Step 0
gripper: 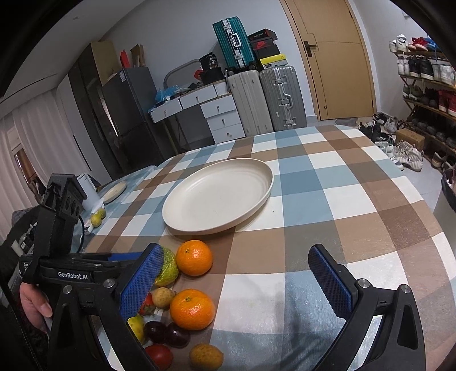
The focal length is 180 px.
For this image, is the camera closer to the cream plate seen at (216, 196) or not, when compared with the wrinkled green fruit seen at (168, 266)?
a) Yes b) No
b

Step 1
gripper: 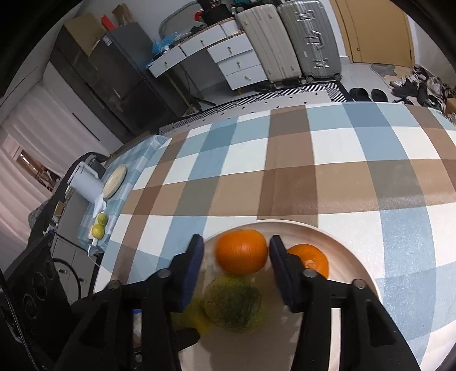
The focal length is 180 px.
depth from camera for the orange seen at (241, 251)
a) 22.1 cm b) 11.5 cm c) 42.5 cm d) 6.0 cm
b

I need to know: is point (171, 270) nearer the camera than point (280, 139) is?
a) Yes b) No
a

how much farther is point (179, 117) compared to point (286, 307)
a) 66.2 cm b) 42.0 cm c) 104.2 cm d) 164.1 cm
d

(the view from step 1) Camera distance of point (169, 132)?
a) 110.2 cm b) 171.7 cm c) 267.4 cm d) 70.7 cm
b

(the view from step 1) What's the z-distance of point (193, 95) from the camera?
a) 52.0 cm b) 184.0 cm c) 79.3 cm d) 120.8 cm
b

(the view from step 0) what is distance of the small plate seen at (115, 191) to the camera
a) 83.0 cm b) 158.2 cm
a

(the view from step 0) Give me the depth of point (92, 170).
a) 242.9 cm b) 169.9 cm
a

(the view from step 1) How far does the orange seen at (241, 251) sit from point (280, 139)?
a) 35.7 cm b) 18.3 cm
b

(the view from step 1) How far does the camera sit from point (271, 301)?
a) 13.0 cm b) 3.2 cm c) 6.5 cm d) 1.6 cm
a

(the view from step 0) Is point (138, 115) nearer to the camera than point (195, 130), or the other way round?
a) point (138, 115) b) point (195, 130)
a

